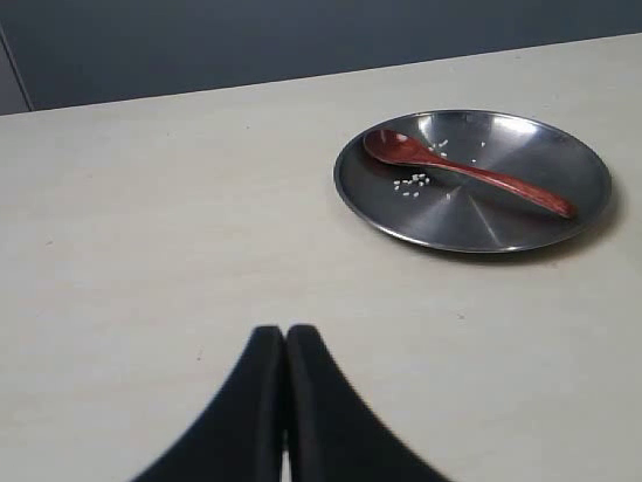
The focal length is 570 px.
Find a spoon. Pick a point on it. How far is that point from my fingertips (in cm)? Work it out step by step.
Where the fingertips would meet: at (285, 369), depth ~ 12.0 cm
Spoon: at (387, 145), depth ~ 50.1 cm
Forward = object depth - fingertip depth = 50.1 - 12.0 = 38.1 cm
Right of the fingertips ~ 9.4 cm
Down from the fingertips ~ -9.3 cm
Distance = sqrt(forward**2 + right**2 + down**2) = sqrt(38.1**2 + 9.4**2 + (-9.3)**2) = 40.3 cm
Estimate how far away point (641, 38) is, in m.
0.678
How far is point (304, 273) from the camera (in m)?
0.396
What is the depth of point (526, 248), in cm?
38.0
